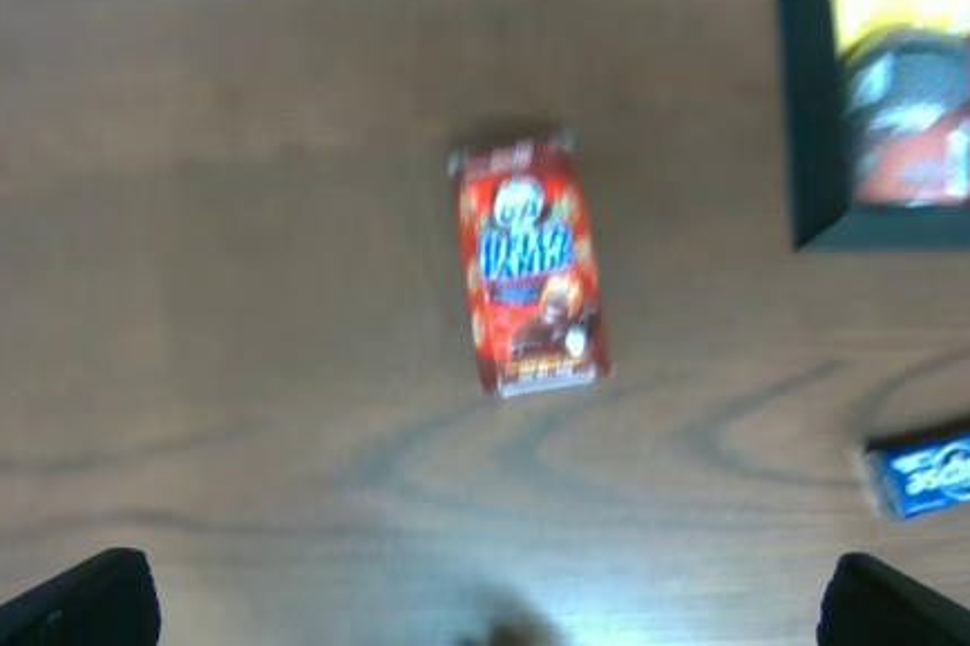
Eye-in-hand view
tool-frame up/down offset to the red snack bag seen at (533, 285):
8.9 centimetres down
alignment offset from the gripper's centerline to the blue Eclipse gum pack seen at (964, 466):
27.6 centimetres to the right, 17.7 centimetres down
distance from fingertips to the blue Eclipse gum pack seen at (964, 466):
42.1 centimetres
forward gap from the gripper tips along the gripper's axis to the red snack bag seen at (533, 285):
32.1 centimetres
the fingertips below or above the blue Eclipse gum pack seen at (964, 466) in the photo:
below
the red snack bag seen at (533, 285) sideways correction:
3.1 centimetres to the right
